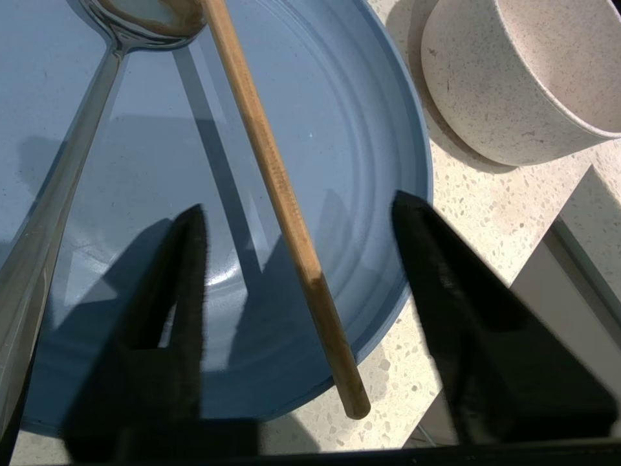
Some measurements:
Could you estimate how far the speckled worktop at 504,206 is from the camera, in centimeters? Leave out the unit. 23.9
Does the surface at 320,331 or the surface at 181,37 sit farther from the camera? surface at 181,37
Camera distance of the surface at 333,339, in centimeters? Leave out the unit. 12.4
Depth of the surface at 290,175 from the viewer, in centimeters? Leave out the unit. 16.7
